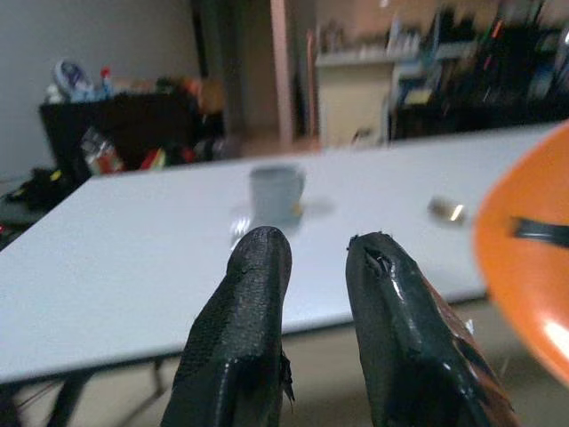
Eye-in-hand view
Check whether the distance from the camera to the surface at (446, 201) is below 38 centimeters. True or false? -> false
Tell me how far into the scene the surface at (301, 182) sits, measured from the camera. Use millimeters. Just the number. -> 534
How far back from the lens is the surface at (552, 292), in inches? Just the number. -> 8.4
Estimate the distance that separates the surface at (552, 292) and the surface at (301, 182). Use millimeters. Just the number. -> 361
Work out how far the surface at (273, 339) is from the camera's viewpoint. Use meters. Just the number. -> 0.061
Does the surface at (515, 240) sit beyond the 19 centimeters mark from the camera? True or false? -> true
